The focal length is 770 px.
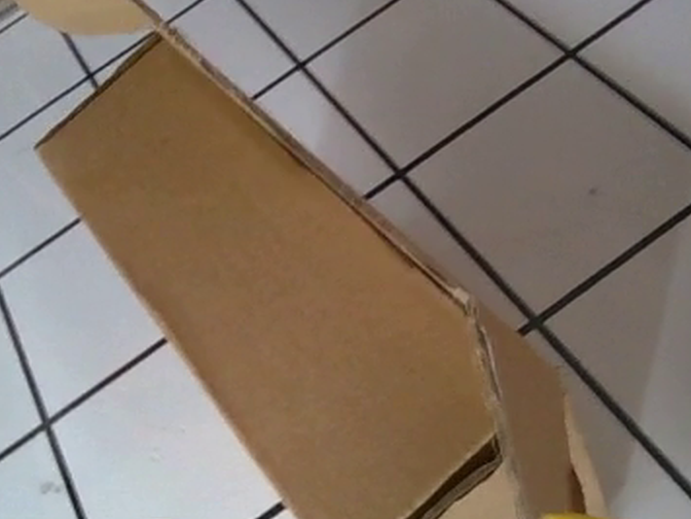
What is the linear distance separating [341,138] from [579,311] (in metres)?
0.148

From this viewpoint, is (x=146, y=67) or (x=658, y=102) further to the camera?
(x=658, y=102)

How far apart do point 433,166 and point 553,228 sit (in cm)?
6.6

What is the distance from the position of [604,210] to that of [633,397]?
0.082 m

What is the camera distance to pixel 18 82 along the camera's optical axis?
489 mm

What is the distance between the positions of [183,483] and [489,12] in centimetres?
27.3

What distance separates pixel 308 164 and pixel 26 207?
30.8cm

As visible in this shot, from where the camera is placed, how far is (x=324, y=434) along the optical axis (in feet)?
0.476

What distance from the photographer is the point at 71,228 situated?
0.409 metres

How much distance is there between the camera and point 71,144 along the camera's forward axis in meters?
0.206

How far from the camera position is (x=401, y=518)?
0.134 meters

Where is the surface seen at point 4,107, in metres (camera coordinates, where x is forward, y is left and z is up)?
(0.480, 0.213, 0.095)

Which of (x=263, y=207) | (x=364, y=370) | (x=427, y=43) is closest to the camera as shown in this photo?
(x=364, y=370)

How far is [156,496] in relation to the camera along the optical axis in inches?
12.43

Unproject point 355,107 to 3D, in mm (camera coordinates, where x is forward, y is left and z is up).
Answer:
(391, -5, 77)

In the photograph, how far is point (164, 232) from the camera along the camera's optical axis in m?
0.179

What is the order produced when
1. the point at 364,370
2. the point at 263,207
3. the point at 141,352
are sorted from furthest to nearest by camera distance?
the point at 141,352 > the point at 263,207 > the point at 364,370

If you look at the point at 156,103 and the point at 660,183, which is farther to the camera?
the point at 660,183

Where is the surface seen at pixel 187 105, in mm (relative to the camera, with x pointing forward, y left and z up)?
(198, 40, 39)

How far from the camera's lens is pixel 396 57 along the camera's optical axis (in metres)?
0.401

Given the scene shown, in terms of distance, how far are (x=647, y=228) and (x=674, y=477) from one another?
10.1 cm

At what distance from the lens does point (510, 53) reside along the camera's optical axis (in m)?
0.379

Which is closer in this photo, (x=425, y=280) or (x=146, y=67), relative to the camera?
(x=425, y=280)
